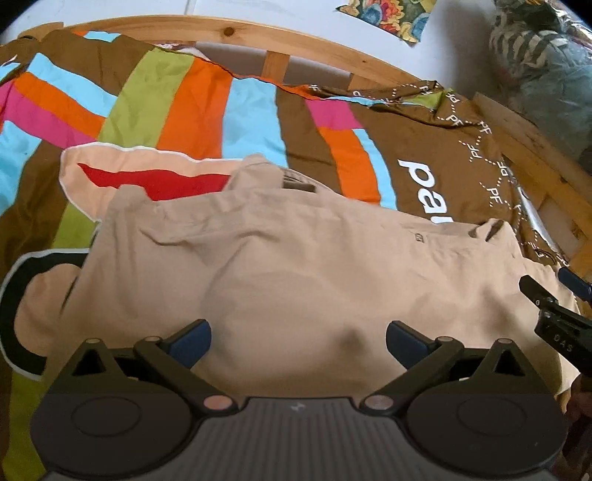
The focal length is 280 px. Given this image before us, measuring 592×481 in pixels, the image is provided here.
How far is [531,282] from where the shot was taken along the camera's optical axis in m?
0.206

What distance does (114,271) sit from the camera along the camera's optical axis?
0.175 m

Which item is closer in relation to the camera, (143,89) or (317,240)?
(317,240)

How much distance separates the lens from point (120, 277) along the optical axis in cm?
17.4

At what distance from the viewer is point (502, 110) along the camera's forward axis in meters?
0.514

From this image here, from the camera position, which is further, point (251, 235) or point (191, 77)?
point (191, 77)

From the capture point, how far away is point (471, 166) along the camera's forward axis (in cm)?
44.1

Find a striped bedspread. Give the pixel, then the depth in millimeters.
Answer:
(178, 107), 325 millimeters

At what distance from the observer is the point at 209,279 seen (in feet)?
0.637

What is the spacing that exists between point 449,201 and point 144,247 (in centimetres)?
44.6

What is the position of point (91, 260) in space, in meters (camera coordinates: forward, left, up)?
(0.167, 0.157, -0.003)

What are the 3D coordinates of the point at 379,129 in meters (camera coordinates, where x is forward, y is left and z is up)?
(0.456, -0.147, 0.233)

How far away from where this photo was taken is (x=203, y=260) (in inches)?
7.96

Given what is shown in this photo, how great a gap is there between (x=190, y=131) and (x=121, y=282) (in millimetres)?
244

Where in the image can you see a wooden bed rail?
(259, 41)

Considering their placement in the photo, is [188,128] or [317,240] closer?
[317,240]

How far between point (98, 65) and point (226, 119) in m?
0.220

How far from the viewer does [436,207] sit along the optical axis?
407 millimetres

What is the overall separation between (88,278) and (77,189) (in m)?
0.110
